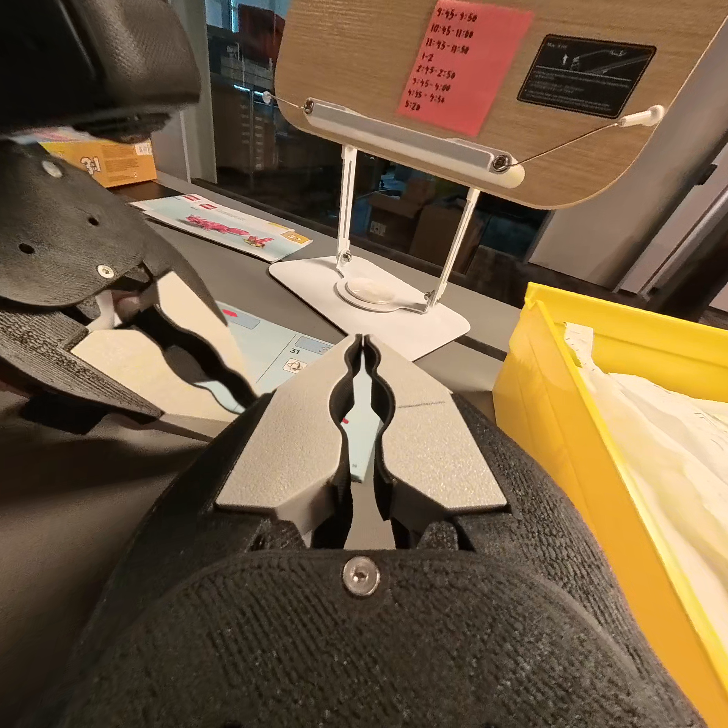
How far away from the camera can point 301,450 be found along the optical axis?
0.077m

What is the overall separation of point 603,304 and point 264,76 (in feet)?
12.873

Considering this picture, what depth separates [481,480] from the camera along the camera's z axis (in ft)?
0.229

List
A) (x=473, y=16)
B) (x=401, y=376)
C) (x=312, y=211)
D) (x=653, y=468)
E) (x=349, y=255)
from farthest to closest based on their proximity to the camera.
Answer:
(x=312, y=211) → (x=349, y=255) → (x=473, y=16) → (x=653, y=468) → (x=401, y=376)

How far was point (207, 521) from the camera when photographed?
62 mm

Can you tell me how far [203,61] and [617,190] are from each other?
12.966ft

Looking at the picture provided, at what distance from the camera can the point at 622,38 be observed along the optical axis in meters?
0.198

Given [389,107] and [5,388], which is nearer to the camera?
[5,388]

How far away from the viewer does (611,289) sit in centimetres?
332.0

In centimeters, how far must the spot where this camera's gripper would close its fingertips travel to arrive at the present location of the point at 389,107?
24.4

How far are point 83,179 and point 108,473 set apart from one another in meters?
0.138

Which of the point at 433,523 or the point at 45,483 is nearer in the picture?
the point at 433,523

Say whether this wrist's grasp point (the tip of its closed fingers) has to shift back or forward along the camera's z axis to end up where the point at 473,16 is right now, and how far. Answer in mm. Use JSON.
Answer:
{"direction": "forward", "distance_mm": 78}

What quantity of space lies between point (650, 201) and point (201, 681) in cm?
423.7

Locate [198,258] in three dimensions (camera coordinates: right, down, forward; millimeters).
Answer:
(-195, -125, 361)

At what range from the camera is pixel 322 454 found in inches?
3.00

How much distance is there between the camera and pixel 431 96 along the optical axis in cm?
25.3

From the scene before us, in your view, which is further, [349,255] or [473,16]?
[349,255]

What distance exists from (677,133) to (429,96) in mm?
3945

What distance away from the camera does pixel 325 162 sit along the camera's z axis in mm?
3754

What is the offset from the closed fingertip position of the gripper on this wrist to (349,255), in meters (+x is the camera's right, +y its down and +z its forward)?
(-0.019, -0.131, 0.254)

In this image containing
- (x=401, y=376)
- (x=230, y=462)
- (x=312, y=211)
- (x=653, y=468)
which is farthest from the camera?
(x=312, y=211)

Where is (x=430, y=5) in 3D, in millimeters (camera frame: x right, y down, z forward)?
(53, -285, 243)

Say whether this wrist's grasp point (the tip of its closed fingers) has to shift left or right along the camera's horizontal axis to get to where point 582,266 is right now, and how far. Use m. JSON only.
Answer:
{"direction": "right", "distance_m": 2.370}

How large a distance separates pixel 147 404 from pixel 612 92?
13.11 inches

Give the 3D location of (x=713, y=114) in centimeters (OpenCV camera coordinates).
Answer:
(285.4, -203.8, 249.7)

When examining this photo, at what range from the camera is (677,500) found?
12.2cm
